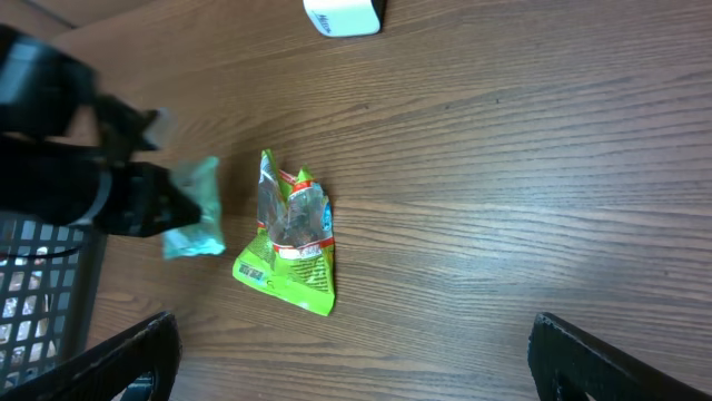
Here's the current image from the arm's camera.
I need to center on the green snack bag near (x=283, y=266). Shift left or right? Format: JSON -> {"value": "left"}
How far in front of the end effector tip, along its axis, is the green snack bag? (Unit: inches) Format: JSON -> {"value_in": 10.6}
